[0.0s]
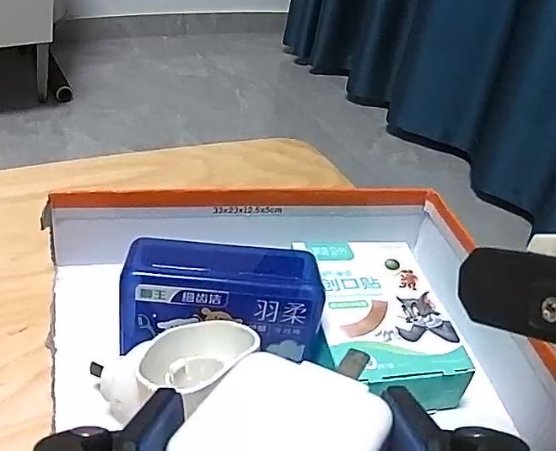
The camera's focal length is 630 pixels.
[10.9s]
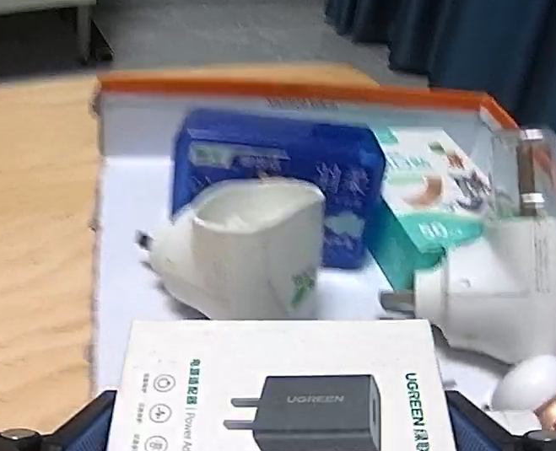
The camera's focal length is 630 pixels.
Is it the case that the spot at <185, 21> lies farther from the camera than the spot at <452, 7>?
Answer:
Yep
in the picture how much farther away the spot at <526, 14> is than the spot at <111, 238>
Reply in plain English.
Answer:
873 millimetres.
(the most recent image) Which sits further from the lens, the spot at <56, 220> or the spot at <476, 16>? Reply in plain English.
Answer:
It would be the spot at <476, 16>.
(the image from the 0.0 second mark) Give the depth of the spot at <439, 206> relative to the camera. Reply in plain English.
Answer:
Approximately 352 millimetres.
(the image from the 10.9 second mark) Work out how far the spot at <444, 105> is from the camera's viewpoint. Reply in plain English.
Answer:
It's about 344 millimetres away.
